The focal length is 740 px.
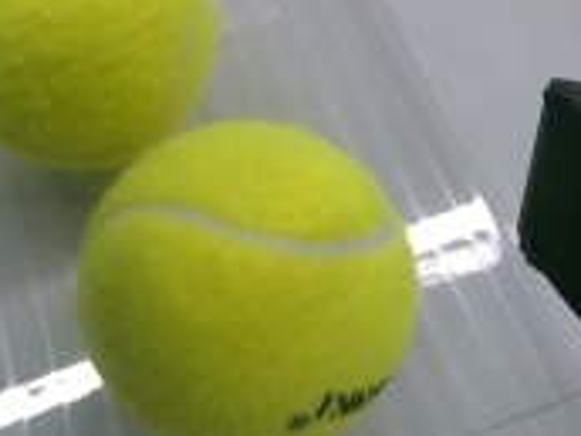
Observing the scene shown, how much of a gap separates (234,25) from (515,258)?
105mm

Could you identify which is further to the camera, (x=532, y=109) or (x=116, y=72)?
(x=532, y=109)

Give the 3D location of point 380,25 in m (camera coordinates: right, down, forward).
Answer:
(0.027, -0.060, 0.229)

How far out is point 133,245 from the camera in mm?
132

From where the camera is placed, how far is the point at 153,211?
13.3 cm

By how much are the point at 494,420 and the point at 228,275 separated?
8.9cm

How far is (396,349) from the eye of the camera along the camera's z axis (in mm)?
147

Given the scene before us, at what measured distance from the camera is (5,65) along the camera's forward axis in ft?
0.48

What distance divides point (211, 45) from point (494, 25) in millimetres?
104

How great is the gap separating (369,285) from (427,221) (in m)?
0.07

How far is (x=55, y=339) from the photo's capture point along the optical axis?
17.5cm

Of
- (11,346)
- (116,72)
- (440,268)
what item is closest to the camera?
(116,72)

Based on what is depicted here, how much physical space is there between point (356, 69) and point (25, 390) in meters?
0.13

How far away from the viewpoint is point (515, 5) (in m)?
0.24

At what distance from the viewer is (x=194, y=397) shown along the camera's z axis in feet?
0.43

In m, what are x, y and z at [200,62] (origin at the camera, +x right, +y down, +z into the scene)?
(-0.021, -0.036, 0.169)

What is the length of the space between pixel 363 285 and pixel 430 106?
9.8 cm

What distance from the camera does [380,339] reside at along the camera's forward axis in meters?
0.14

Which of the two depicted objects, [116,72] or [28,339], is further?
[28,339]

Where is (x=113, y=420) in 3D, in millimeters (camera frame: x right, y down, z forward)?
(-42, 47, 169)

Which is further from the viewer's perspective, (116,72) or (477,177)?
(477,177)

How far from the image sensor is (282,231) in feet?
0.43

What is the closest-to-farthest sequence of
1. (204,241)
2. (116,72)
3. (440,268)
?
1. (204,241)
2. (116,72)
3. (440,268)
